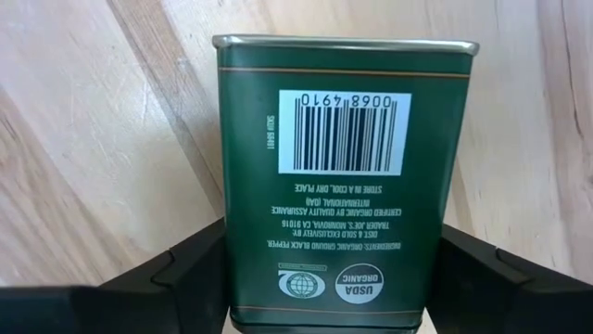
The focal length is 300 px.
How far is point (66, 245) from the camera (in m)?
0.107
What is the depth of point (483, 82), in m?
0.096
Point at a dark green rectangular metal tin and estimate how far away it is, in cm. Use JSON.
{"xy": [269, 64], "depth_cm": 6.2}
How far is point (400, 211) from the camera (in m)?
0.072
